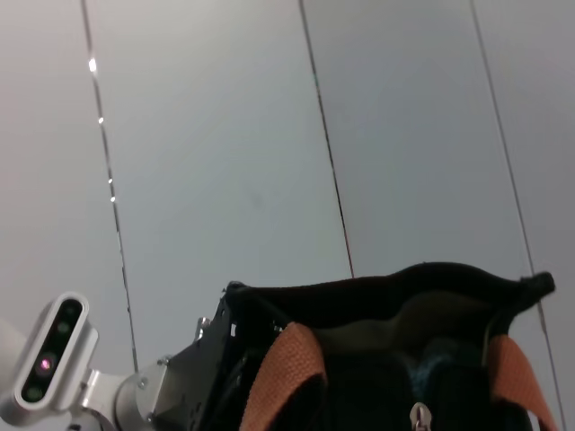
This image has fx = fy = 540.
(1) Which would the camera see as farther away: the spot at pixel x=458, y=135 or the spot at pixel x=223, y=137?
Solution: The spot at pixel x=223, y=137
